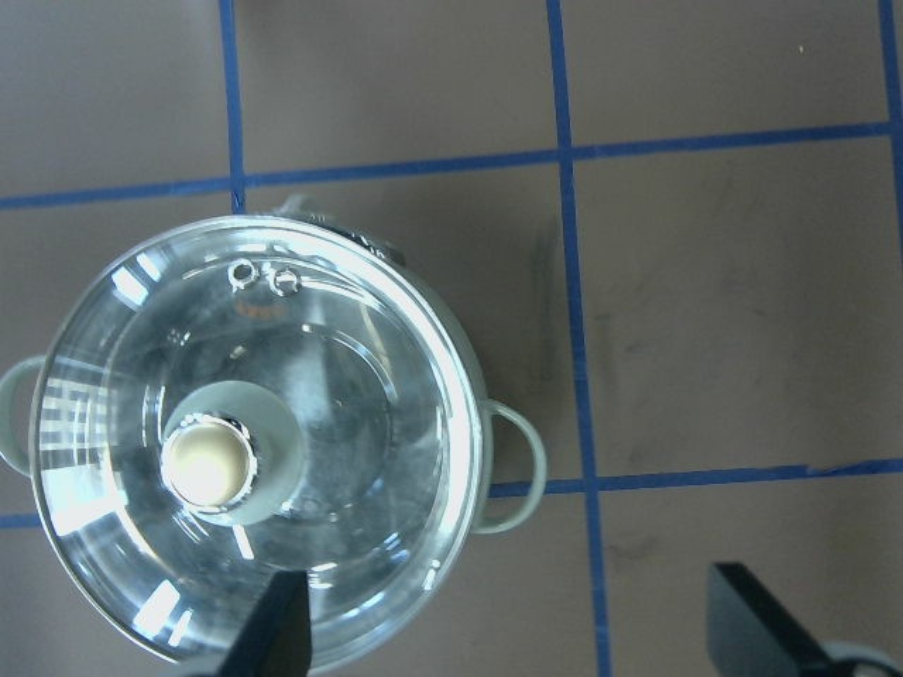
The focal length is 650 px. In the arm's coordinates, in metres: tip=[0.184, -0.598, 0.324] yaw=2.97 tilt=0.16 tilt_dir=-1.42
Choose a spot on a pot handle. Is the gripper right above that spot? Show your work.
Pot handle: at (500, 525)
Spot straight below the gripper: (496, 445)
Error right in the picture: about 0.002 m
Error up in the picture: about -0.057 m
Picture right, in the arm's axes = (cos(yaw), sin(yaw)) = (cos(2.97), sin(2.97)) = (-0.985, 0.171)
Picture up, in the arm's axes = (-sin(yaw), cos(yaw)) = (-0.171, -0.985)
Move = error right * picture right + error up * picture up = 0.002 * (-0.985, 0.171) + (-0.057) * (-0.171, -0.985) = (0.008, 0.056) m
New position = tip + move = (0.184, -0.598) + (0.008, 0.056) = (0.192, -0.542) m
Distance to move = sqrt(0.008^2 + 0.056^2) = 0.057 m
Lined up (within 0.02 m)? 0.057 >= 0.02, so no
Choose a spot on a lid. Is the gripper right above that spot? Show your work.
Lid: at (256, 405)
Spot straight below the gripper: (496, 445)
Error right in the picture: about -0.114 m
Error up in the picture: about 0.037 m
Picture right, in the arm's axes = (cos(yaw), sin(yaw)) = (cos(2.97), sin(2.97)) = (-0.985, 0.171)
Picture up, in the arm's axes = (-sin(yaw), cos(yaw)) = (-0.171, -0.985)
Move = error right * picture right + error up * picture up = -0.114 * (-0.985, 0.171) + 0.037 * (-0.171, -0.985) = (0.106, -0.056) m
New position = tip + move = (0.184, -0.598) + (0.106, -0.056) = (0.290, -0.654) m
Distance to move = sqrt(0.106^2 + (-0.056)^2) = 0.120 m
Lined up (within 0.02 m)? 0.120 >= 0.02, so no
